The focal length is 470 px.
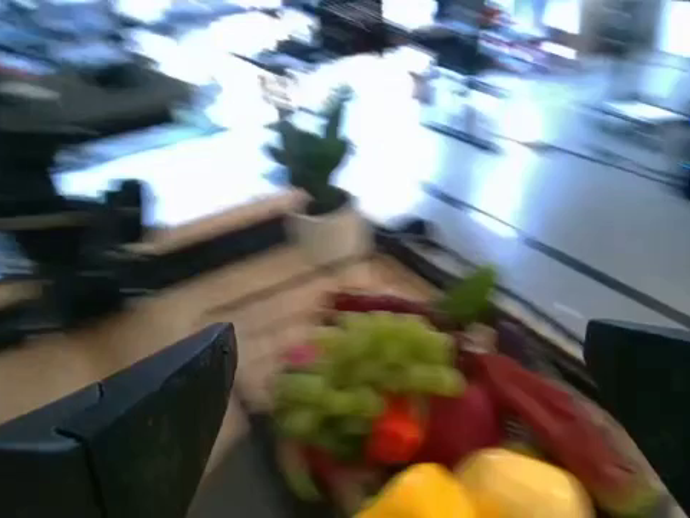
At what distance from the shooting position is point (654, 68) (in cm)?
332.3

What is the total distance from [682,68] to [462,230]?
2.19 metres

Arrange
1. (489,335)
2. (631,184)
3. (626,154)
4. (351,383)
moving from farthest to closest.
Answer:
(626,154) → (631,184) → (489,335) → (351,383)

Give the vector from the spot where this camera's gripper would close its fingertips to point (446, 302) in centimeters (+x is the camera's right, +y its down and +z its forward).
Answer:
(6.7, 1.7, 26.9)

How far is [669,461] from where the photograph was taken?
78mm

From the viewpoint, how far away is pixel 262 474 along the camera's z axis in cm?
39.4

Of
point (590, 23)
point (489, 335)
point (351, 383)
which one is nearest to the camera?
point (351, 383)

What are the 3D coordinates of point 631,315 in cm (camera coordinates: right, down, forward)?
(118.4, 23.5, 184.7)

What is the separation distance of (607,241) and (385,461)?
2.43 meters

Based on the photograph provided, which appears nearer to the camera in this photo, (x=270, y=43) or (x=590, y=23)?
(x=270, y=43)

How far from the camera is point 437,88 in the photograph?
3.70m

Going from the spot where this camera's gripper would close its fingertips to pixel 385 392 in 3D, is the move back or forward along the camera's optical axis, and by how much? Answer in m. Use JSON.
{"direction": "forward", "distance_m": 0.192}

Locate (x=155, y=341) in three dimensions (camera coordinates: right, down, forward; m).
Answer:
(-0.217, 0.095, 0.546)

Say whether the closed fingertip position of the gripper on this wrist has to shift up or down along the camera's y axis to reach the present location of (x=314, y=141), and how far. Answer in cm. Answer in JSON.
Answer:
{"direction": "up", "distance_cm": 16.4}

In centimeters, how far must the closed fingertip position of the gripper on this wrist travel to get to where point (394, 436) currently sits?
20.2

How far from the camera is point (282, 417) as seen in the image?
30.5cm

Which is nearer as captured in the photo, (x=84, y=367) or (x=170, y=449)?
(x=170, y=449)

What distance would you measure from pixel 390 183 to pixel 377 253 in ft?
8.19

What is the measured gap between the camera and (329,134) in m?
0.58

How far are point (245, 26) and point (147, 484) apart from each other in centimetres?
330.6

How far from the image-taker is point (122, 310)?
60.1cm

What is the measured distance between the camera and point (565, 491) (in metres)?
0.25

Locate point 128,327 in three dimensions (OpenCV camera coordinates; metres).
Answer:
(-0.260, 0.082, 0.573)

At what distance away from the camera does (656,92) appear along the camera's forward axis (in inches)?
131.99

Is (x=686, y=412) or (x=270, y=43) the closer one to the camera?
(x=686, y=412)

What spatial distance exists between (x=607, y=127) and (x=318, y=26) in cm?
243.8

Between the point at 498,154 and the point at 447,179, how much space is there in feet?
1.95
